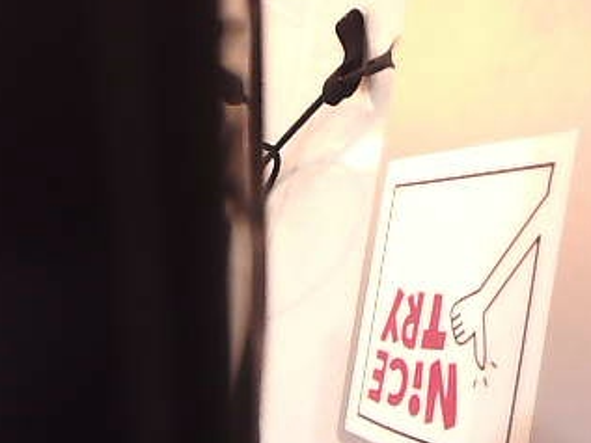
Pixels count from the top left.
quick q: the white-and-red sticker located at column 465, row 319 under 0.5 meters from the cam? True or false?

true

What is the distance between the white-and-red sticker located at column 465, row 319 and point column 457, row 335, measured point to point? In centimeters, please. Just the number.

0.6

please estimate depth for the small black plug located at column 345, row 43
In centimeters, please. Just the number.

37.2

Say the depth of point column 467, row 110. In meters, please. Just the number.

0.246

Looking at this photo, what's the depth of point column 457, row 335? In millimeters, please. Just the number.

229

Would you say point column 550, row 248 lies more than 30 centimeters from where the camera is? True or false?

false

